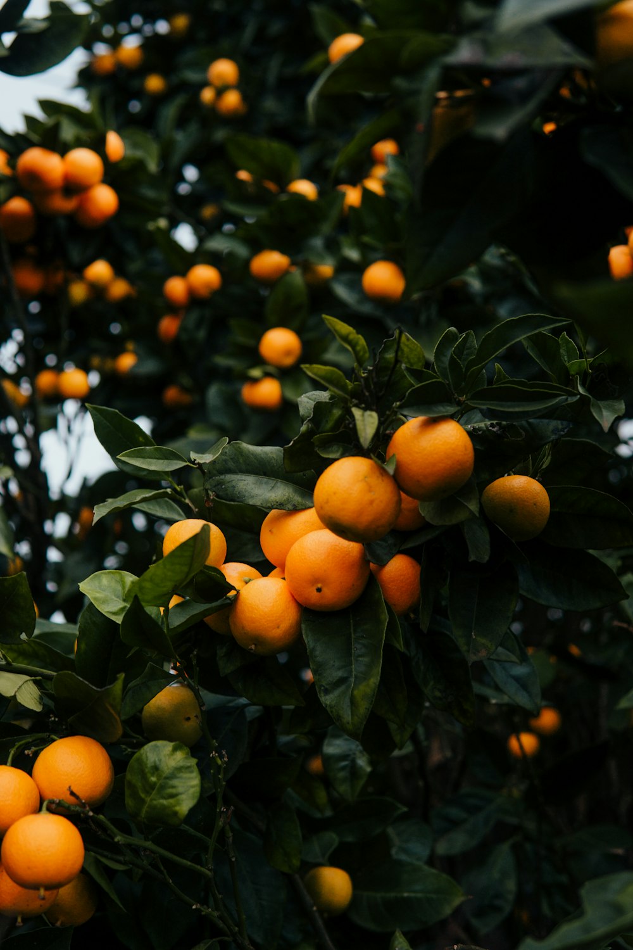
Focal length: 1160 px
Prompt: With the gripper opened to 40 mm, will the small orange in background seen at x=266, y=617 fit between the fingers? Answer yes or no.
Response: no

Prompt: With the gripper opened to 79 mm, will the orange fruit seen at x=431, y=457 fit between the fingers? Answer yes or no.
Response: yes

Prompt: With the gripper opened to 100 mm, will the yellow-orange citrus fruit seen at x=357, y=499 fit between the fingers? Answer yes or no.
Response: yes

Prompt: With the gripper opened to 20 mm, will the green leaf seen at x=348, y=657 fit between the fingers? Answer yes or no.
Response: no

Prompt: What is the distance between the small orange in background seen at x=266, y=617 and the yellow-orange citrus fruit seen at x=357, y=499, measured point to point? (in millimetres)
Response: 135

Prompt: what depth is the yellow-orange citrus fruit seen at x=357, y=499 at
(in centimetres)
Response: 82.4

